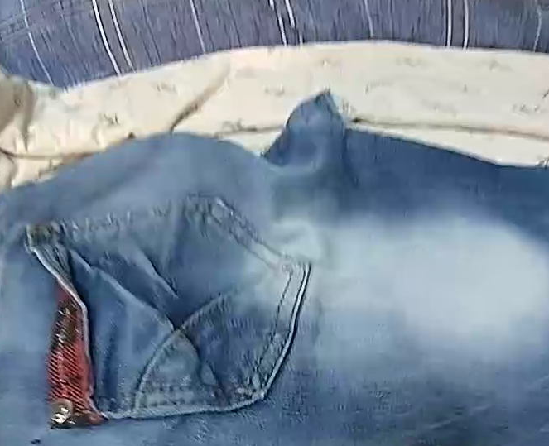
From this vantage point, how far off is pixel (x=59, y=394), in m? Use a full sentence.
Looking through the camera, pixel (x=59, y=394) is about 0.16m away.
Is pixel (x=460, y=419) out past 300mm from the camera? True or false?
False
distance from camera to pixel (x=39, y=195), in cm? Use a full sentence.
In this image, the depth of pixel (x=39, y=195) is roughly 25cm.
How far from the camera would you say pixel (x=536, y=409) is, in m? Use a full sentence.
Seen from the camera, pixel (x=536, y=409) lies at a depth of 0.17m.
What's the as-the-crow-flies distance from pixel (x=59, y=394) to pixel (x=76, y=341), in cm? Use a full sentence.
Pixel (x=76, y=341) lies at a distance from pixel (x=59, y=394) of about 2cm.
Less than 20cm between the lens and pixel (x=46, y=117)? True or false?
False
